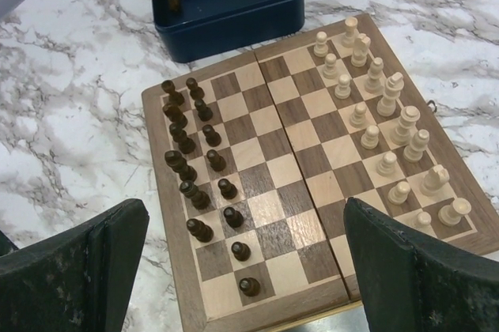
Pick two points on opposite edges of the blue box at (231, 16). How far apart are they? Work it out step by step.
Actual size ≈ 18.9 cm
Edges: (153, 16), (304, 16)
Size in the image = 304 − 153 = 151 px
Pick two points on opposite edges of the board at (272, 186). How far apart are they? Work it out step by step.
Actual size ≈ 28.7 cm
Edges: (164, 224), (441, 127)
Size in the image = √((441 − 164)² + (224 − 127)²) = 293 px
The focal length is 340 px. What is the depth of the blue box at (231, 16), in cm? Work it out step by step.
Distance = focal length × actual size / size in the image = 340 × 18.9 / 151 = 42.6 cm
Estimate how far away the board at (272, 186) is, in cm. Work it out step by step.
Distance = focal length × actual size / size in the image = 340 × 28.7 / 293 = 33.3 cm
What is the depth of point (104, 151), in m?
0.414
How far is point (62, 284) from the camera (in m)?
0.085
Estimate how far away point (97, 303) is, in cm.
10.4
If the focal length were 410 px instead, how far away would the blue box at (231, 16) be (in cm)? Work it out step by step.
Distance = focal length × actual size / size in the image = 410 × 18.9 / 151 = 51.3 cm
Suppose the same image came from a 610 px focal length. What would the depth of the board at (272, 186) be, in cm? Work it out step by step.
Distance = focal length × actual size / size in the image = 610 × 28.7 / 293 = 59.8 cm
